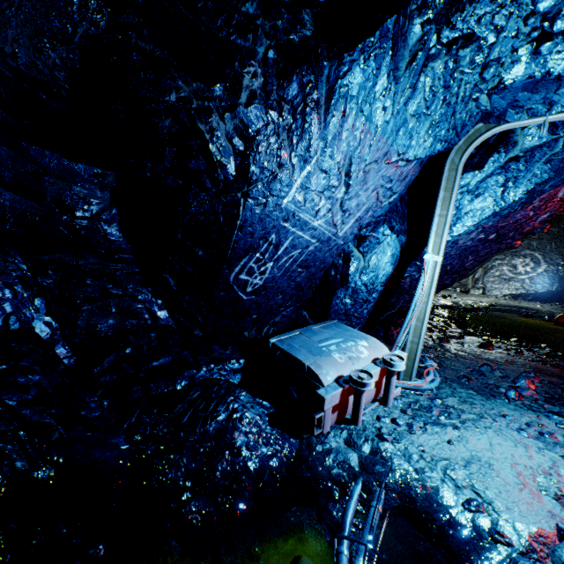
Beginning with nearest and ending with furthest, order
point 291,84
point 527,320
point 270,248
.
point 291,84, point 270,248, point 527,320

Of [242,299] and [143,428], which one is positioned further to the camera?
[242,299]

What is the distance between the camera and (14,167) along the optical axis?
2.51m

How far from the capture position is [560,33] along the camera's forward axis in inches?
95.3

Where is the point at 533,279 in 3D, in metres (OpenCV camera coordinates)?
(13.94, -0.12, 15.62)

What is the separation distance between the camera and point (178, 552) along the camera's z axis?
186 centimetres

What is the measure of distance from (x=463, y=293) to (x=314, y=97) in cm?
1800

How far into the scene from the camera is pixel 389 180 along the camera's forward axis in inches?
147

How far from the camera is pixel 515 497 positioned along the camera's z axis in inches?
93.1

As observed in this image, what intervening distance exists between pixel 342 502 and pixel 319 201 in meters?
3.00

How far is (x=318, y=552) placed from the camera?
193 cm

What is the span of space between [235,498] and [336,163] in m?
3.28

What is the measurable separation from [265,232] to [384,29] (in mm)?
2082

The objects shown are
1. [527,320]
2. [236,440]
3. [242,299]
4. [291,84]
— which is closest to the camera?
[291,84]

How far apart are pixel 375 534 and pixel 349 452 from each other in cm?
75

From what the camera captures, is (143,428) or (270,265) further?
(270,265)

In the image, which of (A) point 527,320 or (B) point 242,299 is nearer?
(B) point 242,299

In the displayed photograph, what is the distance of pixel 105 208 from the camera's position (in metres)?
3.08

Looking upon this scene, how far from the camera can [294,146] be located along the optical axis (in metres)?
2.77

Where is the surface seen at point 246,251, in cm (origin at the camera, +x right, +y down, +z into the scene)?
(-43, -36, 336)

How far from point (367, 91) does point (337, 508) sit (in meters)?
3.69

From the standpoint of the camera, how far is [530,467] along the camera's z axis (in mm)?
2719

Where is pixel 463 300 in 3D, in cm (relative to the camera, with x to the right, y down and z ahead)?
(959, 100, 1486)
